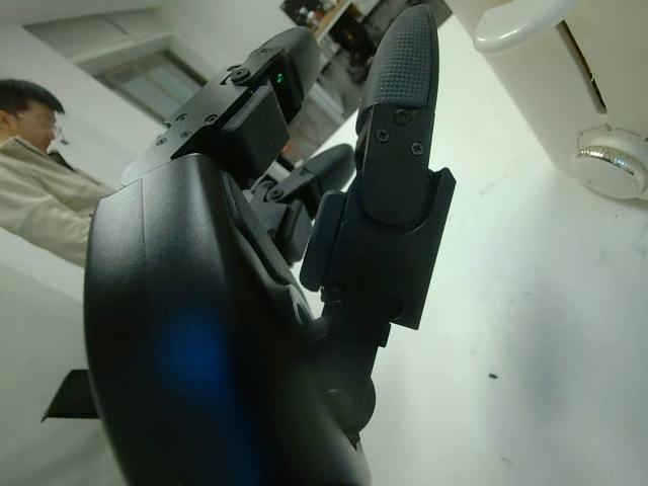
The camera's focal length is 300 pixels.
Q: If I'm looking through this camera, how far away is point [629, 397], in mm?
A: It's 99 mm away.
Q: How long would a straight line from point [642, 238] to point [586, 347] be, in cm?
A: About 4.9 cm.
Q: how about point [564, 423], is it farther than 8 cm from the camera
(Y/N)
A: Y
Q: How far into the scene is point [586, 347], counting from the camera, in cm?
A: Close to 11.6 cm.
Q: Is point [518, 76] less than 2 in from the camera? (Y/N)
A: N
